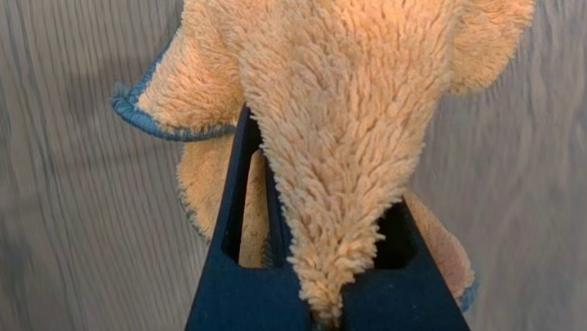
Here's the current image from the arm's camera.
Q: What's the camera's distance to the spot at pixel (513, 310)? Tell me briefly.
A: Close to 38 cm.
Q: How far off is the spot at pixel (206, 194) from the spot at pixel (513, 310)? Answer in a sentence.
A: My estimate is 31 cm.
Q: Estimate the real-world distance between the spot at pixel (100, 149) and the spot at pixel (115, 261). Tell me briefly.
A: Around 8 cm.
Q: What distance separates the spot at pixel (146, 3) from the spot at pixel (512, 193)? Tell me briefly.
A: Around 25 cm.
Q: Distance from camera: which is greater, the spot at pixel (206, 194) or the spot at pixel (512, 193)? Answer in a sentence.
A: The spot at pixel (512, 193) is further away.
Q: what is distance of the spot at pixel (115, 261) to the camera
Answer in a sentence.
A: Its depth is about 35 cm.
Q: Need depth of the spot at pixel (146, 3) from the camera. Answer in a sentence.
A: I'd say 28 cm.
